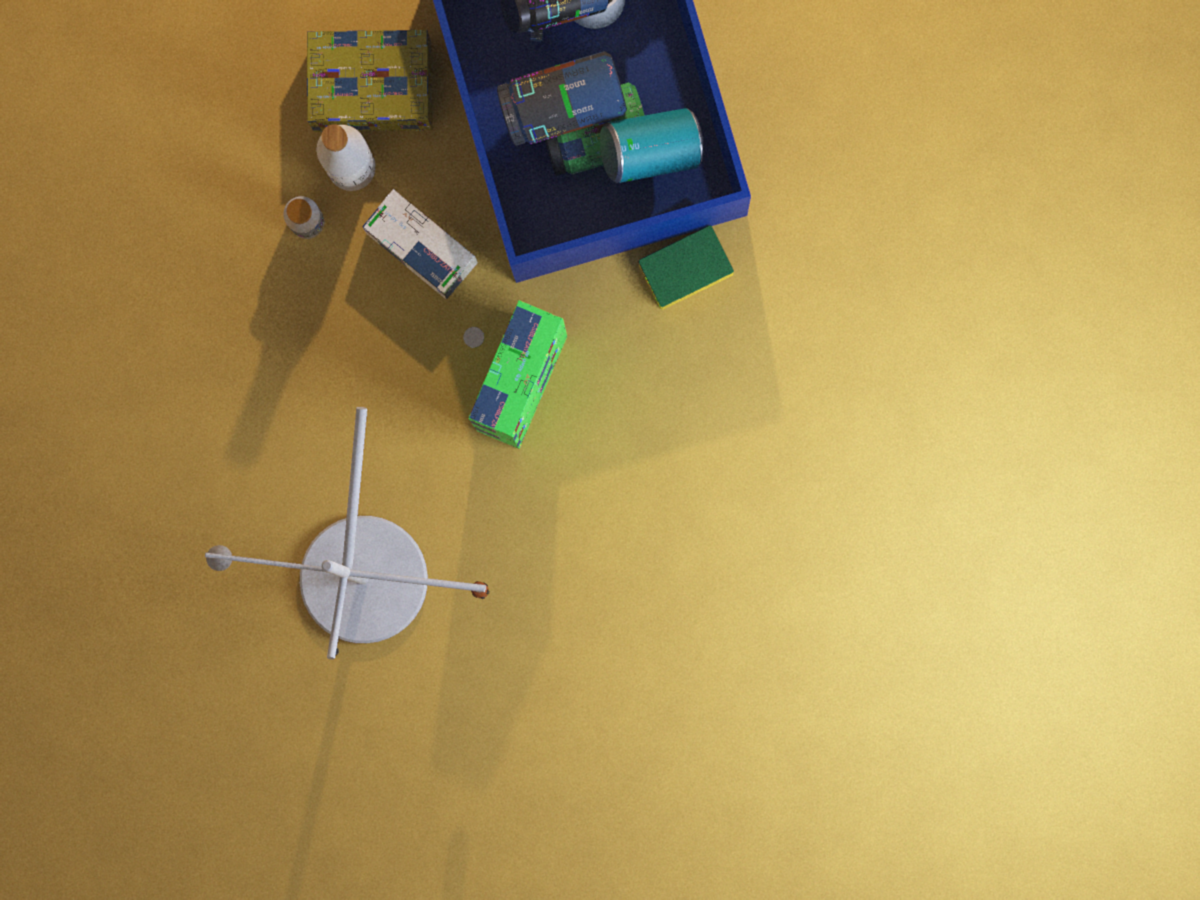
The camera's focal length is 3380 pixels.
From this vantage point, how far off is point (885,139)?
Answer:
Roughly 13.8 feet
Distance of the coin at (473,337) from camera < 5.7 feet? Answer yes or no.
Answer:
No
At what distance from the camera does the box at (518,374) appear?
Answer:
Roughly 13.1 feet
